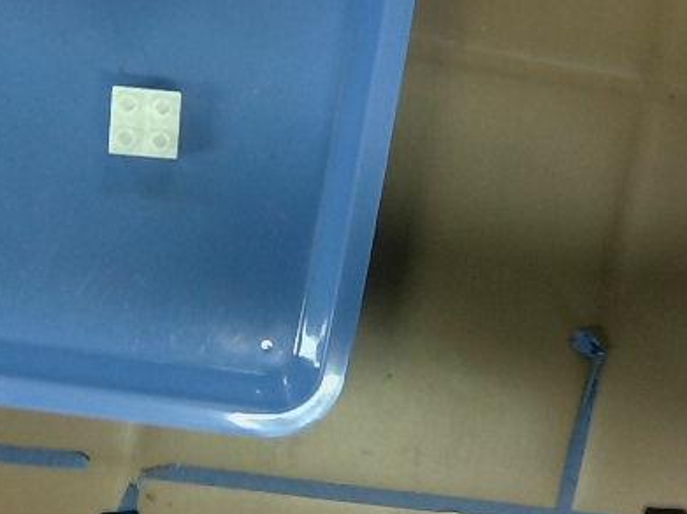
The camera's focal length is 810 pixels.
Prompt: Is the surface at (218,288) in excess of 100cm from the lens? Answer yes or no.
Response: no

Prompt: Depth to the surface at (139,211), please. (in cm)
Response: Its depth is about 41.5cm.

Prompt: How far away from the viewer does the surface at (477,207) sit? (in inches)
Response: Estimated at 17.2in.

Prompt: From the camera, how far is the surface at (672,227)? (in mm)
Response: Depth: 454mm.

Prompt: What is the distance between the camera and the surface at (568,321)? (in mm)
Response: Depth: 457mm.

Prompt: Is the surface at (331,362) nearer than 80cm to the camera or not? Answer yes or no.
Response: yes

